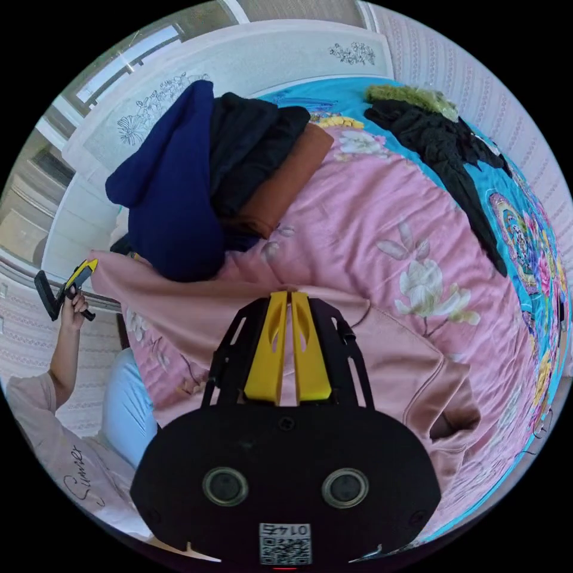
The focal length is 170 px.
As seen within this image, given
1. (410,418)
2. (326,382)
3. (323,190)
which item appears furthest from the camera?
(323,190)

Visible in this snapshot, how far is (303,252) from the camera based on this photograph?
225mm

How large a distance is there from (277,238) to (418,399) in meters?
0.30

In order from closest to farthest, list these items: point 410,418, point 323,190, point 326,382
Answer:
point 326,382 → point 410,418 → point 323,190

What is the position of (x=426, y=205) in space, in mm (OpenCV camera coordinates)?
(235, -147, 202)

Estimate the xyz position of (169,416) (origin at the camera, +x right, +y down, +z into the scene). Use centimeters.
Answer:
(-22.0, 23.0, 21.3)

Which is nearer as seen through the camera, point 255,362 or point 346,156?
point 255,362

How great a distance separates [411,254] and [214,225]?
0.27 metres

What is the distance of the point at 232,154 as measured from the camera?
0.545 feet

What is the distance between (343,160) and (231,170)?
0.709 ft

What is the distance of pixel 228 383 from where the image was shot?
0.06 meters

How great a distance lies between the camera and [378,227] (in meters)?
0.21

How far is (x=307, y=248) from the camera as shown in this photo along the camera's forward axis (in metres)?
0.23

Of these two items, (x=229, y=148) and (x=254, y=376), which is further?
(x=229, y=148)

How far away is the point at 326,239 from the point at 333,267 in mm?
42

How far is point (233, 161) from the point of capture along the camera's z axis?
171 mm

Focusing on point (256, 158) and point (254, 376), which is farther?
point (256, 158)

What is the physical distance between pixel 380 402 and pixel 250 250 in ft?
0.92

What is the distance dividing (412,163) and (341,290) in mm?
328

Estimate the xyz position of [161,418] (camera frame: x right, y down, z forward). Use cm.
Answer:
(-25.2, 25.1, 21.9)

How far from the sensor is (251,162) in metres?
0.18

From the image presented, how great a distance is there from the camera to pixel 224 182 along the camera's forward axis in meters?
0.18

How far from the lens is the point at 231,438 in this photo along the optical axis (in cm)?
3.9
